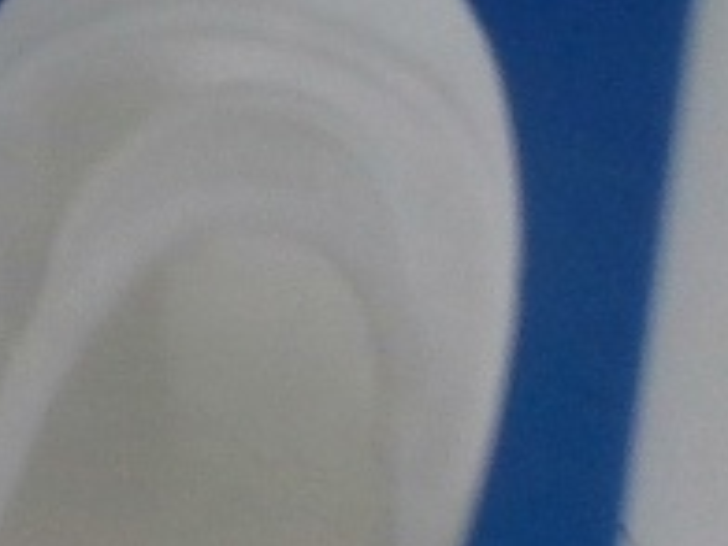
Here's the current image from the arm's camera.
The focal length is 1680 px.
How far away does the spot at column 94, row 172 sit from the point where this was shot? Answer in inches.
5.4 in
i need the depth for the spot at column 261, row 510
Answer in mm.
148 mm
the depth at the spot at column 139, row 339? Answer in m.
0.142 m
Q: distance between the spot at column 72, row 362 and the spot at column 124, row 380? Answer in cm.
0.5 cm
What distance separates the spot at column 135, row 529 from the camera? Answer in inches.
5.8 in
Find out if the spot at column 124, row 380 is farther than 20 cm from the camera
no
